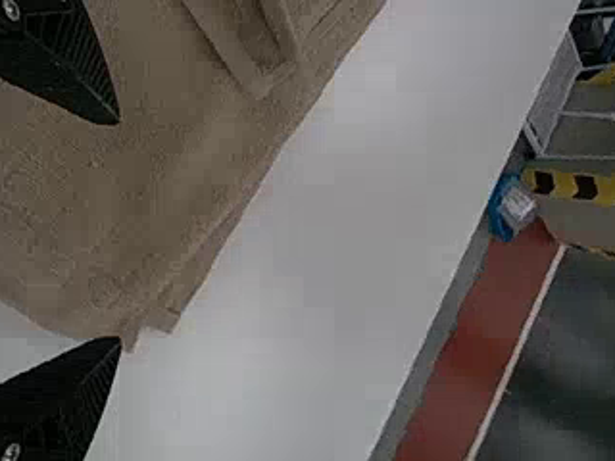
Q: Quick one: depth of the spot at (208, 377), in cm?
A: 31.9 centimetres
Q: Quick one: depth of the spot at (408, 308), in cm?
A: 45.3 centimetres
Q: Quick one: depth of the spot at (145, 121), in cm?
A: 23.7 centimetres
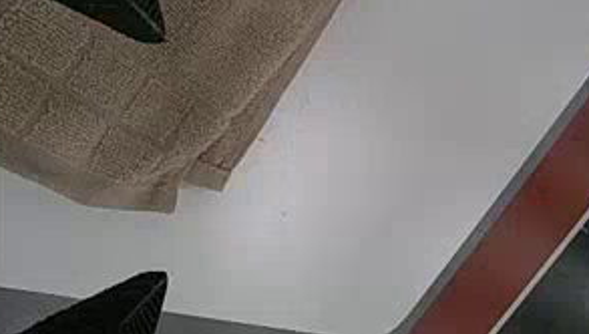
Q: Quick one: depth of the spot at (441, 53), in cm?
A: 30.8 centimetres
Q: Quick one: depth of the spot at (477, 208), in cm?
A: 41.8 centimetres
Q: Quick one: depth of the spot at (35, 35), in cm?
A: 19.8 centimetres
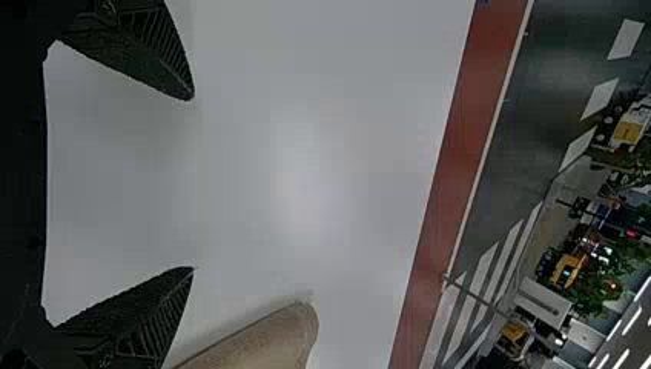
Q: Quick one: depth of the spot at (323, 60), in cm?
A: 29.3 centimetres
Q: Quick one: depth of the spot at (510, 295), in cm?
A: 645.7 centimetres
Q: Quick one: depth of the spot at (433, 328), in cm?
A: 410.2 centimetres
